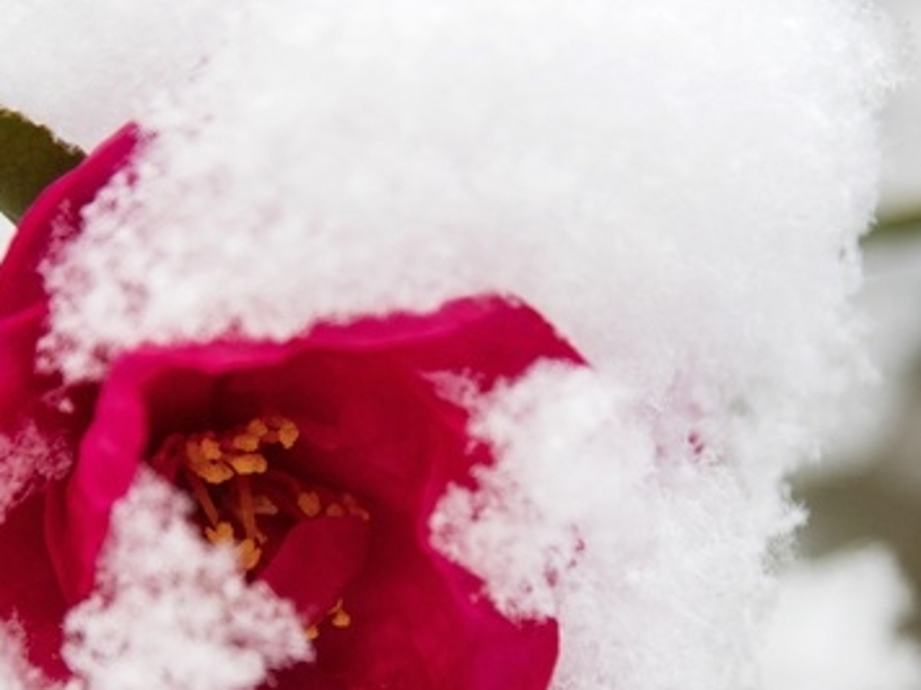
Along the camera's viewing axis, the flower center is 228 mm out.
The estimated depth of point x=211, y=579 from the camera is 205 mm.
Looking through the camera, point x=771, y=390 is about 218 mm away.
